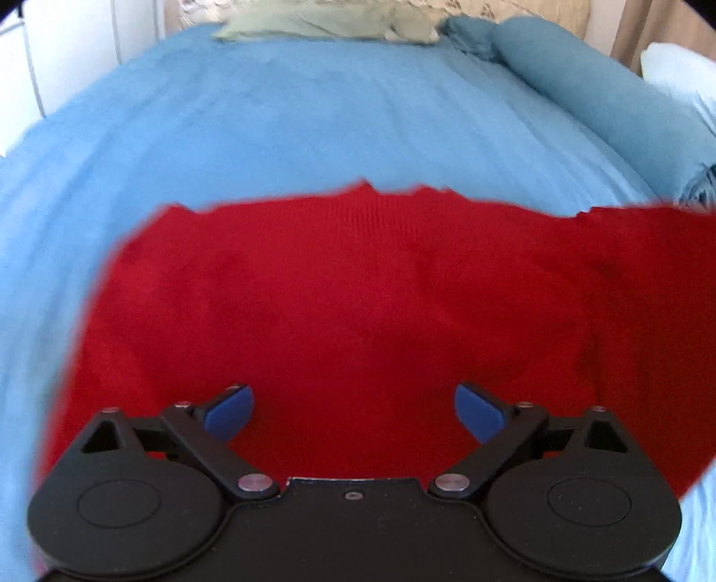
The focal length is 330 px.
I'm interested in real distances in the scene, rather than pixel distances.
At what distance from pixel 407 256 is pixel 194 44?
955 millimetres

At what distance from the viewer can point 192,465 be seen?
0.225 feet

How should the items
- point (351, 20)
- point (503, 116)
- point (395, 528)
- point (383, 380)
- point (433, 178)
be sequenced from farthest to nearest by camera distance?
point (351, 20) > point (503, 116) > point (433, 178) > point (383, 380) > point (395, 528)

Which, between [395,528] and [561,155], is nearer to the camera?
[395,528]

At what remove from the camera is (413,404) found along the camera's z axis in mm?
153

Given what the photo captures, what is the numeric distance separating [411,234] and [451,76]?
55.7cm

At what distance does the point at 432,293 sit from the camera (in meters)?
0.19

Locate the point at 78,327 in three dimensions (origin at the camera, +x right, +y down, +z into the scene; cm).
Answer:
(-17.7, 1.3, 15.9)

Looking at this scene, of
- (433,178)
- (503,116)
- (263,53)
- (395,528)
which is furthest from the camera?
(263,53)

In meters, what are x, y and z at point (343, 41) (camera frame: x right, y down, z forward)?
(-0.028, -0.714, 0.689)

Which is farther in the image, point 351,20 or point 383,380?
point 351,20

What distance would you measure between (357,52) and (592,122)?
53.5 cm

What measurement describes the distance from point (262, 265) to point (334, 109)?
0.907ft

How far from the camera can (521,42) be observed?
0.61 m

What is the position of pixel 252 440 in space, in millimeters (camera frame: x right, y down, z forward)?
(-46, 60, 136)

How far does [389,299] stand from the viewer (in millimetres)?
182

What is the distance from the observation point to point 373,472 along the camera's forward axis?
133 mm

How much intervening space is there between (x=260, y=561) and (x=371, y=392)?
11.8 centimetres

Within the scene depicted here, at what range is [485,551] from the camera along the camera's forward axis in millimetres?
40

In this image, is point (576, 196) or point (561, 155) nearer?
point (576, 196)

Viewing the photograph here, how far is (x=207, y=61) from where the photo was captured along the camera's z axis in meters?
0.52

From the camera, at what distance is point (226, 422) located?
110 millimetres

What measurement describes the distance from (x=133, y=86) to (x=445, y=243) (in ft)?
2.13
